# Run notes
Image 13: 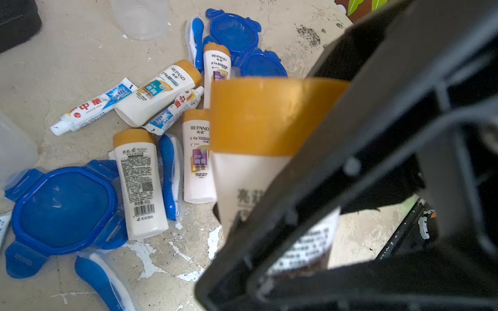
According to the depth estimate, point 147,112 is 31 centimeters from the camera.
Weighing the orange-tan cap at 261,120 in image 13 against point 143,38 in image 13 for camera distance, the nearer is the orange-tan cap at 261,120 in image 13.
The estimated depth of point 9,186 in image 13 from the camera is 26 centimeters.
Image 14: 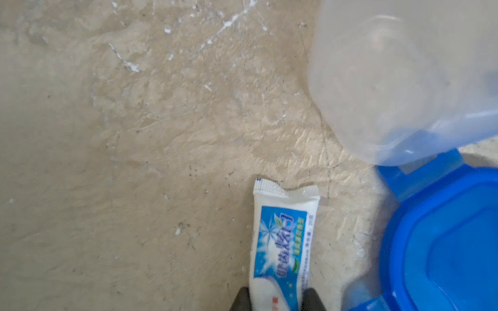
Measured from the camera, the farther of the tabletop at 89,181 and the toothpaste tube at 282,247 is the tabletop.
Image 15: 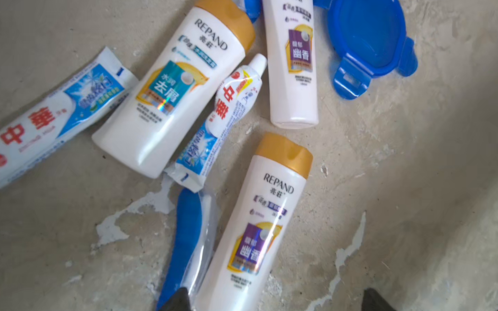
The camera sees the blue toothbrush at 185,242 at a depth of 15 centimeters.
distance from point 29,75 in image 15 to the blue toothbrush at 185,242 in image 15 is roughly 13 centimeters
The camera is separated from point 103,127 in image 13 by 31 centimeters.
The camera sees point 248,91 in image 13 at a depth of 6 centimeters.
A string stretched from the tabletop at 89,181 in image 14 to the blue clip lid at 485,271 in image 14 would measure 16 centimeters.
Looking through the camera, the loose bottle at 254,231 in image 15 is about 15 centimeters away.
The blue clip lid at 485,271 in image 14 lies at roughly 8 centimeters from the camera.
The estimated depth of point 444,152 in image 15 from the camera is 22 centimeters.
